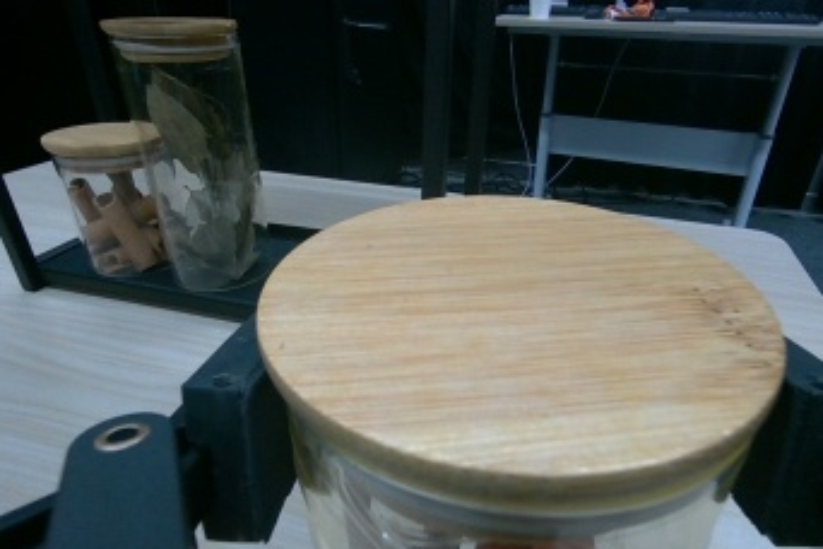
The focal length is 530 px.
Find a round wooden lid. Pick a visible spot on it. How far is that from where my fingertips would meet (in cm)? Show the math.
Where the fingertips would meet: pixel (490, 319), depth ≈ 11.2 cm
Round wooden lid: pixel (523, 350), depth ≈ 6.3 cm
Ahead = object depth - fingertip depth = 6.3 - 11.2 = -4.9 cm
Right of the fingertips ≈ 0.0 cm
Down from the fingertips ≈ 0.1 cm
Total distance = sqrt(ahead^2 + right^2 + down^2) = sqrt((-4.9)^2 + 0.0^2 + 0.1^2) = 4.9 cm
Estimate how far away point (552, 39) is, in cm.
178.6
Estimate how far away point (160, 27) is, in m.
0.256
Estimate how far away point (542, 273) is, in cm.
7.8
